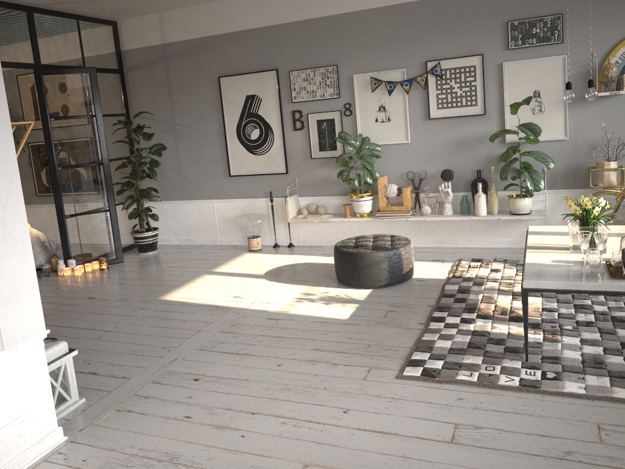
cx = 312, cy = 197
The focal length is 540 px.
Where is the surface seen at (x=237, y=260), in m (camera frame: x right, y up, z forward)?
(-0.85, -0.71, 6.14)

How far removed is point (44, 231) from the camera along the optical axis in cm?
827

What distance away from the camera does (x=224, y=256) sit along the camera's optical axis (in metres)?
6.37

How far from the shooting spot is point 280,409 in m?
2.89

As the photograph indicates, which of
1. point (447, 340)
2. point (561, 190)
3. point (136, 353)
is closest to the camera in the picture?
point (447, 340)

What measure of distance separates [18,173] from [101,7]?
4.37 metres

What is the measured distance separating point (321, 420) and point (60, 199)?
4.64 meters

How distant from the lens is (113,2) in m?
6.08

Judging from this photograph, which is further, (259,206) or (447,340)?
(259,206)

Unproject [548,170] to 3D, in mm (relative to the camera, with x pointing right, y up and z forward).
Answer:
(2359, 275, 5399)

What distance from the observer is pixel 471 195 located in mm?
5711

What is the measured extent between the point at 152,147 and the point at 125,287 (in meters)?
2.01

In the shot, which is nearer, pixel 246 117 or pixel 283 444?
pixel 283 444

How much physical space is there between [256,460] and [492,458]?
105 centimetres

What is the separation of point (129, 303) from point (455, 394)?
3173 millimetres

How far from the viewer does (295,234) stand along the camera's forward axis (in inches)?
260

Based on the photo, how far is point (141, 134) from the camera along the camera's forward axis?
676 cm

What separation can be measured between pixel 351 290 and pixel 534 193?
7.27 feet

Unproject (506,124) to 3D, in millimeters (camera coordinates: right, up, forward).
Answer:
(1954, 733, 5446)

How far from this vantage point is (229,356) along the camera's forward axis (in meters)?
3.60

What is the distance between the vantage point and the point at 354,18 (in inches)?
232

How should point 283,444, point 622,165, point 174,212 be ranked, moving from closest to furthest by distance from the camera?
point 283,444 → point 622,165 → point 174,212

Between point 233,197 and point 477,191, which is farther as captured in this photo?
point 233,197
